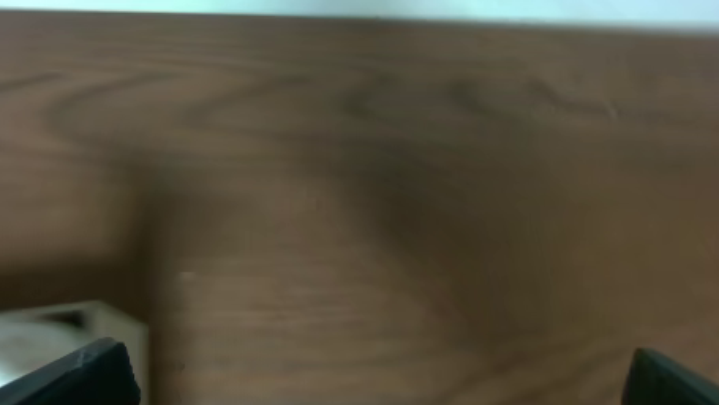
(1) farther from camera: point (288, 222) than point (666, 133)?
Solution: No
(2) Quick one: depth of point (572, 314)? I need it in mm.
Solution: 387mm
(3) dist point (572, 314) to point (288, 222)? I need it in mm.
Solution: 228mm
